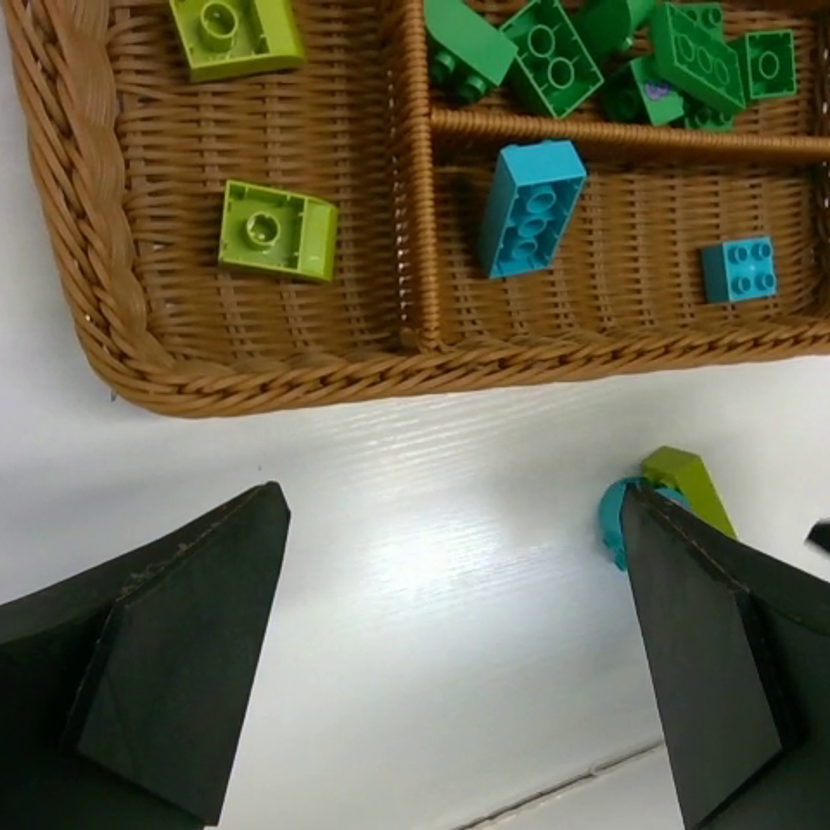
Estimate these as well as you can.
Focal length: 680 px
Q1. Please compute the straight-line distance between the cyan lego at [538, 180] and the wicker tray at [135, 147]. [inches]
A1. 6.3 inches.

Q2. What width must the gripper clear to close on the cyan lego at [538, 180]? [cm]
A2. 3.7 centimeters.

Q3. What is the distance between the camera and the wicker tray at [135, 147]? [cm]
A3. 26.7 centimeters.

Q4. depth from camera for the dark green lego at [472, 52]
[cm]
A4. 28.0 centimeters.

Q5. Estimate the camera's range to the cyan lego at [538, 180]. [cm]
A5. 26.8 centimeters.

